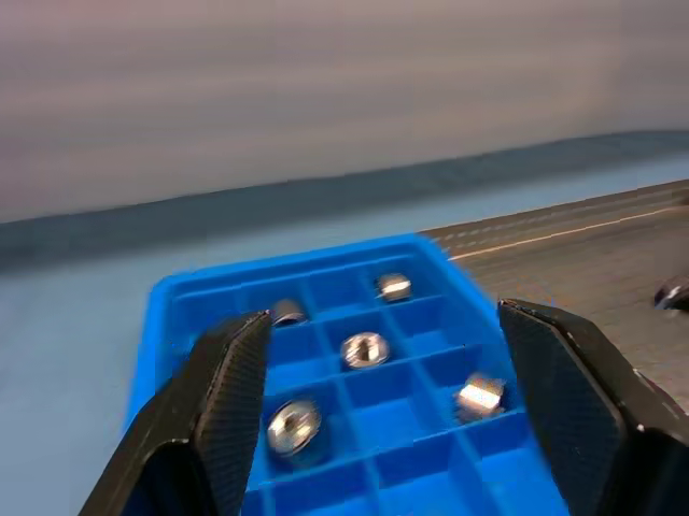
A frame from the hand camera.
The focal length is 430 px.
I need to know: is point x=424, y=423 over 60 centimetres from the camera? Nope
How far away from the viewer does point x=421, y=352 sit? 31.9 centimetres
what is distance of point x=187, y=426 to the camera 6.2 centimetres
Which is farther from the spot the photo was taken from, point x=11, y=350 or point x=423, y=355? Point x=11, y=350
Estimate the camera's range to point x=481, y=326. 29.2 centimetres
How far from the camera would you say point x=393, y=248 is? 38.8 centimetres
